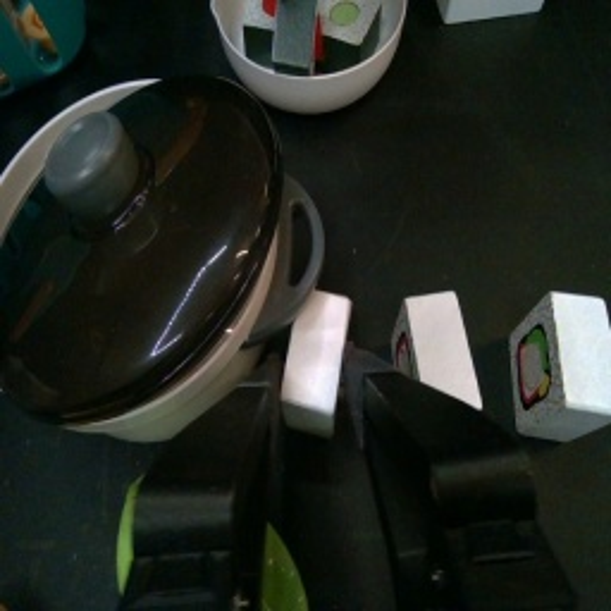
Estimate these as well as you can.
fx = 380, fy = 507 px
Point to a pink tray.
I'd need a view that shows the pink tray, and this one doesn't.
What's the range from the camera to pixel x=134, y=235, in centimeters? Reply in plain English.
The camera sees pixel x=134, y=235 at a depth of 11.7cm.
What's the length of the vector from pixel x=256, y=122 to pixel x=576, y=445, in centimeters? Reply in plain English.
The direct distance between pixel x=256, y=122 and pixel x=576, y=445 works out to 16.7cm.
